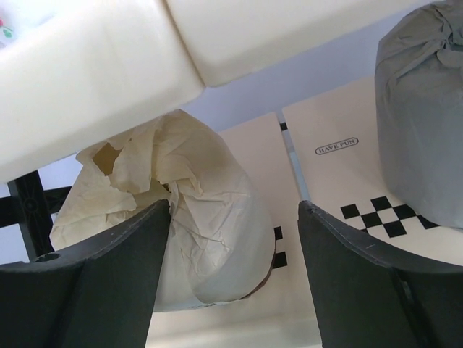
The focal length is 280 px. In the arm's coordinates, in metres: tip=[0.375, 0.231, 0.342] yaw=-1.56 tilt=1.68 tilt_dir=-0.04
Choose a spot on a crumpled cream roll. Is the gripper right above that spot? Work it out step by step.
Crumpled cream roll: pixel (209, 225)
Where the gripper would land: (232, 205)
Error right in the picture ≈ -0.011 m
Error up in the picture ≈ -0.012 m
Picture right, in the arm's axes = (cos(yaw), sin(yaw)) = (cos(-1.56), sin(-1.56)) = (0.011, -1.000)
Picture up, in the arm's axes = (-sin(yaw), cos(yaw)) = (1.000, 0.011)
Move = error right × picture right + error up × picture up = -0.011 × (0.011, -1.000) + (-0.012) × (1.000, 0.011) = (-0.012, 0.011) m
New position = tip + move = (0.375, 0.231) + (-0.012, 0.011) = (0.363, 0.242) m
Length of the move = √((-0.012)² + 0.011²) = 0.016 m
Lined up (within 0.02 m)? 0.016 < 0.02, so yes
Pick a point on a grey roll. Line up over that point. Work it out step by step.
Grey roll: pixel (419, 131)
Where the gripper would land: (232, 205)
Error right in the picture ≈ 0.104 m
Error up in the picture ≈ 0.029 m
Picture right, in the arm's axes = (cos(yaw), sin(yaw)) = (cos(-1.56), sin(-1.56)) = (0.011, -1.000)
Picture up, in the arm's axes = (-sin(yaw), cos(yaw)) = (1.000, 0.011)
Move = error right × picture right + error up × picture up = 0.104 × (0.011, -1.000) + 0.029 × (1.000, 0.011) = (0.030, -0.104) m
New position = tip + move = (0.375, 0.231) + (0.030, -0.104) = (0.405, 0.127) m
Length of the move = √(0.030² + (-0.104)²) = 0.108 m
Lined up to begin with (within 0.02 m)? 0.108 ≥ 0.02, so no
